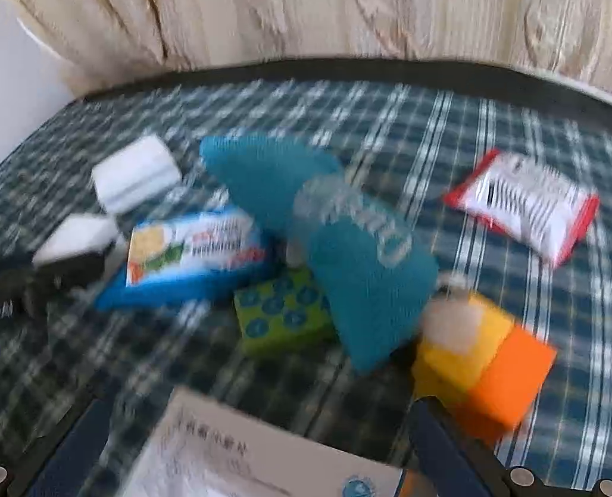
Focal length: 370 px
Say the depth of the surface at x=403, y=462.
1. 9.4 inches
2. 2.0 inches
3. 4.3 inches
3
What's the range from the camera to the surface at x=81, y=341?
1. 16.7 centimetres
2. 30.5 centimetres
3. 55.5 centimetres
1
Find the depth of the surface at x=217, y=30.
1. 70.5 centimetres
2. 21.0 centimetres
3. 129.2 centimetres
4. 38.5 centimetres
4
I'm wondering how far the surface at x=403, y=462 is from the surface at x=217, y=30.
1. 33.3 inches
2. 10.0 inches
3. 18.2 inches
3
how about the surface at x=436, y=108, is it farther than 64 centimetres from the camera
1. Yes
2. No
2
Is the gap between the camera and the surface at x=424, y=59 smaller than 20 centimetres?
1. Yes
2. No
2
